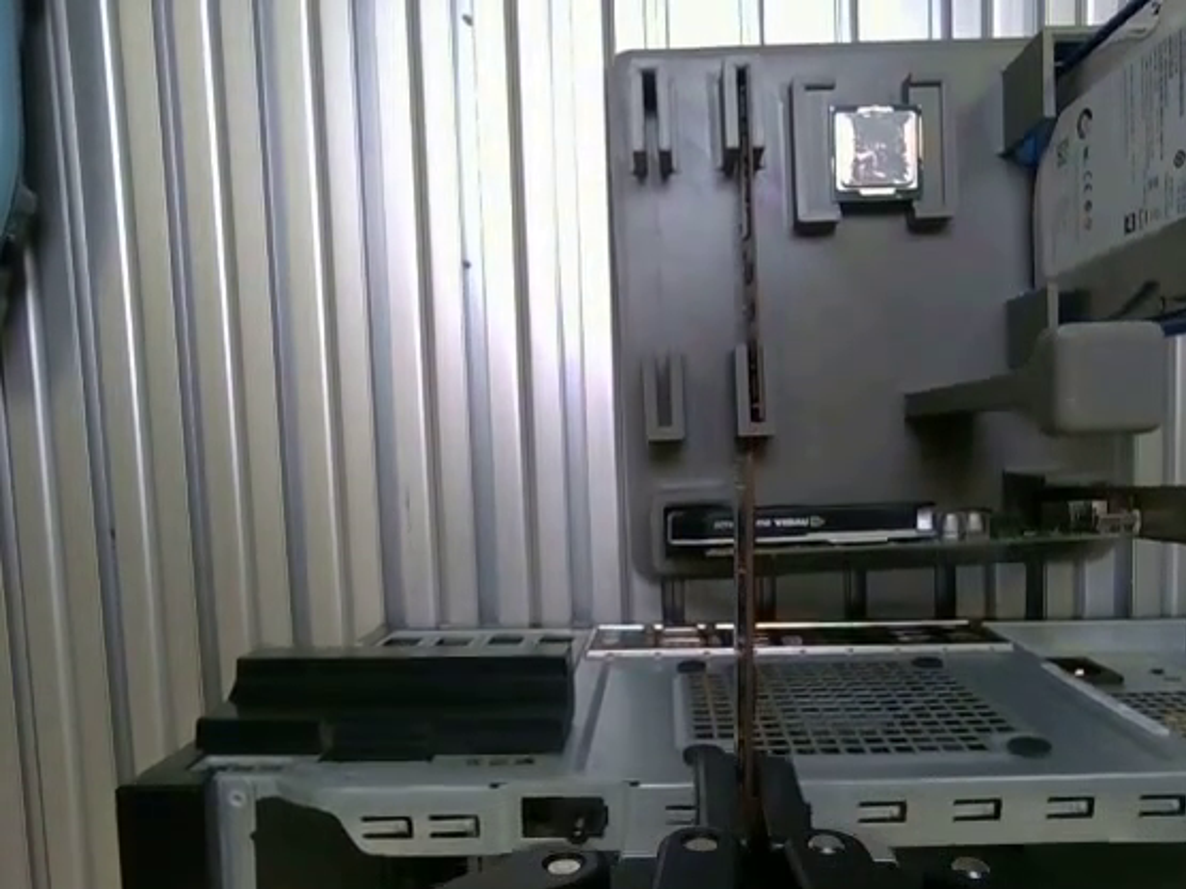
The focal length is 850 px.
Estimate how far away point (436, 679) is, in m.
0.220
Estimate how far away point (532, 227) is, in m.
0.344
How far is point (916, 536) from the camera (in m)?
0.280
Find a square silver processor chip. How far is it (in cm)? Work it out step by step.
Location: (875, 137)
Opposite edges: (876, 105), (876, 199)
Apparent span = 199 - 105 = 94 px
Actual span ~ 3.5 cm
Depth = focal length * actual span / apparent span = 850 * 3.5 / 94 = 31.6 cm
